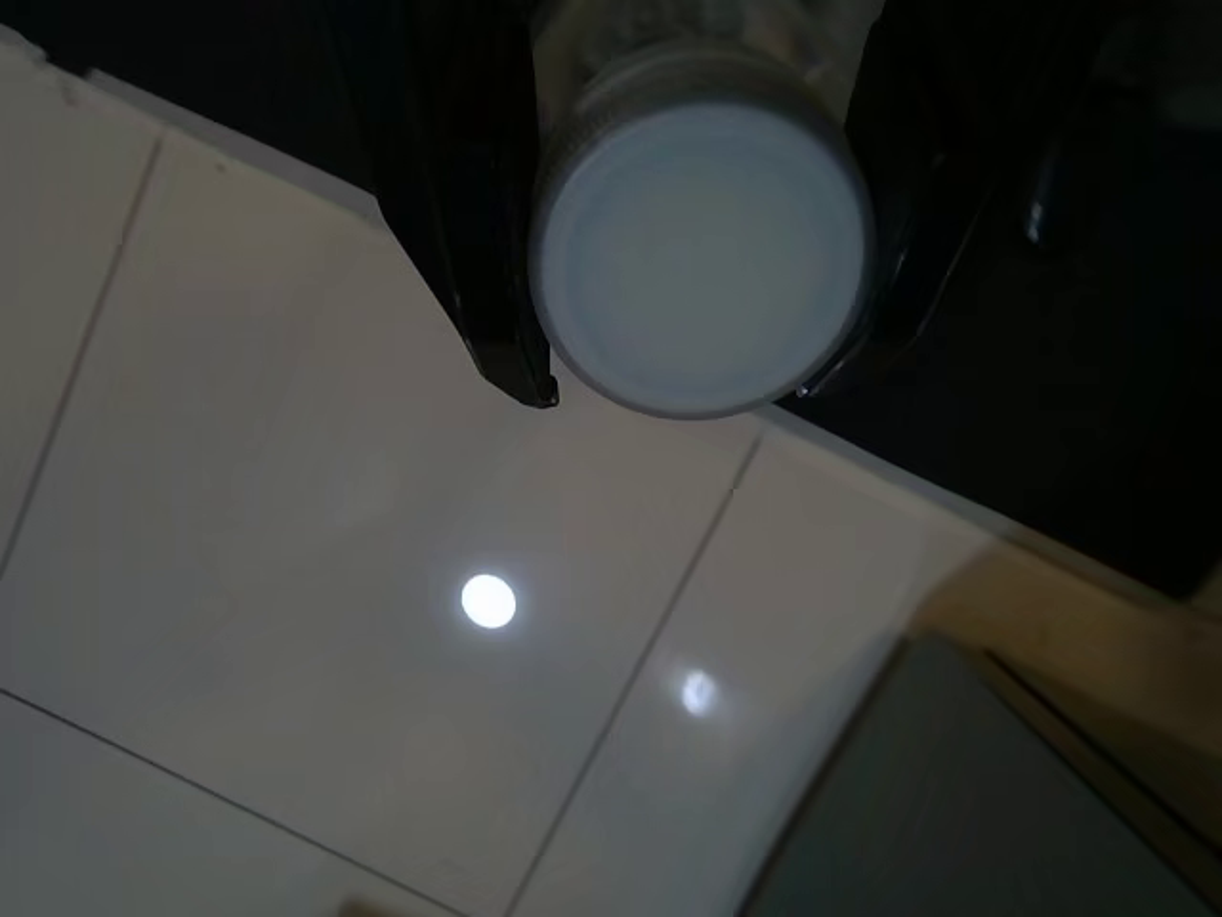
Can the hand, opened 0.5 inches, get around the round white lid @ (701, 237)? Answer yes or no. No.
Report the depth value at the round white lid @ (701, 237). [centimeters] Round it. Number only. 7
